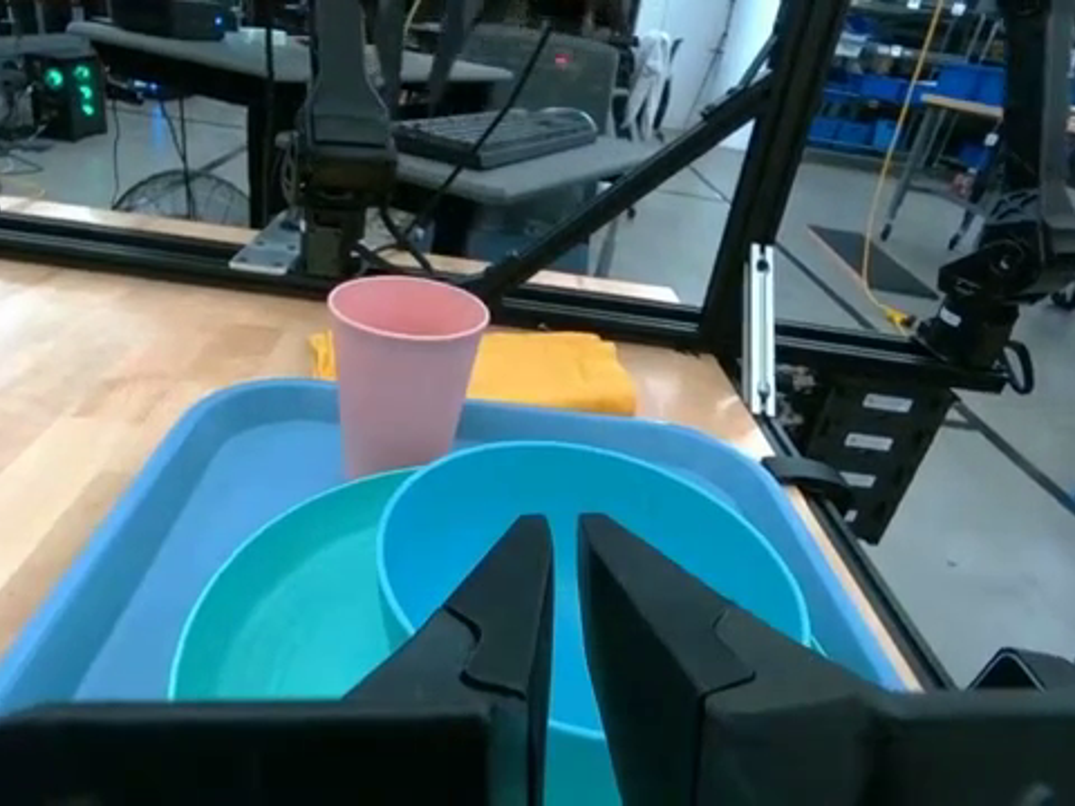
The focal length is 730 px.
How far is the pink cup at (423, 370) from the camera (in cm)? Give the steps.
True span ~ 6.7 cm
Edge pixels: (338, 380), (471, 366)
Span in the image = sqrt((471 - 338)**2 + (380 - 366)**2) = 134 px
Depth = focal length * true span / span in the image = 730 * 6.7 / 134 = 36.5 cm
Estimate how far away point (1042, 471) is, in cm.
232.5
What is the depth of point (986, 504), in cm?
212.6
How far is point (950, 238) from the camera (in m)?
4.50
